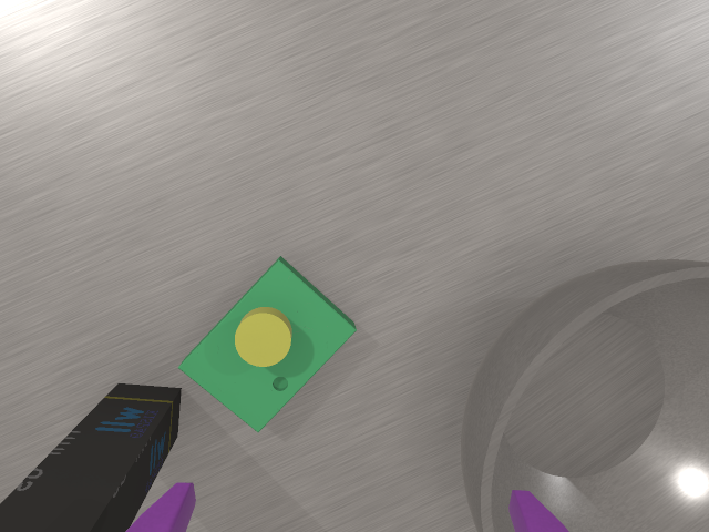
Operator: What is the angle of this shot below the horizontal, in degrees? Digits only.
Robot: 79
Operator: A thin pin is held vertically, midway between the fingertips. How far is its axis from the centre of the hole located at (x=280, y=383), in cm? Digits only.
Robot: 3
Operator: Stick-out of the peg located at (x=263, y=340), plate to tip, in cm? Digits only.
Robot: 1
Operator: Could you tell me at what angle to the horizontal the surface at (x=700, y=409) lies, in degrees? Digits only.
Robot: 48
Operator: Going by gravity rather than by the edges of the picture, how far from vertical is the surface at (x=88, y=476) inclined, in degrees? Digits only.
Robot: 0
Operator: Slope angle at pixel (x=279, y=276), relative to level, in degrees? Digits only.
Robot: 0
